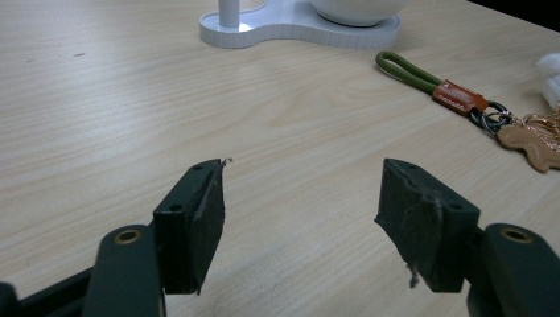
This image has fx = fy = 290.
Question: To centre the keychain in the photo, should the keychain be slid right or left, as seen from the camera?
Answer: left

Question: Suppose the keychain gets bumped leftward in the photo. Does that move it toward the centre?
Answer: yes

